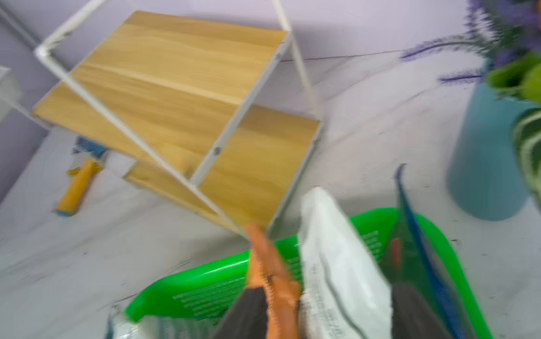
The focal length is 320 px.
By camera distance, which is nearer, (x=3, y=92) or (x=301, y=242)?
(x=301, y=242)

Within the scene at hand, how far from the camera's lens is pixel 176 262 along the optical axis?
53.0 centimetres

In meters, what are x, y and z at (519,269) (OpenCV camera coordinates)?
(0.298, 0.112, 0.354)

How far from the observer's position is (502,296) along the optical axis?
0.350 meters

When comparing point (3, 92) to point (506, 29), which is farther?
point (3, 92)

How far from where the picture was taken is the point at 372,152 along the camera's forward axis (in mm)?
493

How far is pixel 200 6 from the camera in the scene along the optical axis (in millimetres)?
596

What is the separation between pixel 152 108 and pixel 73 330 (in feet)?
1.125

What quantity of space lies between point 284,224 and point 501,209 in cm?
29.0

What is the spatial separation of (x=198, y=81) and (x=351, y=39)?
13.24 inches

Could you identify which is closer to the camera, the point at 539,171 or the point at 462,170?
the point at 539,171

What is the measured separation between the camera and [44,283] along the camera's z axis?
23.67 inches

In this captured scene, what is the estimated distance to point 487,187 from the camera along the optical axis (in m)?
0.331

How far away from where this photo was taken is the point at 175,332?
0.357m

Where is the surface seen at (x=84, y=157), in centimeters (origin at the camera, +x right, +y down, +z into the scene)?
(-36.1, -3.0, 71.2)

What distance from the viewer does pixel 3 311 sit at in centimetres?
60.2

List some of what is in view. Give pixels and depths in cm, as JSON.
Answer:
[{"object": "orange pouch", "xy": [279, 316], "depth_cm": 28.9}]

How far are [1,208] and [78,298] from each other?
31.2cm
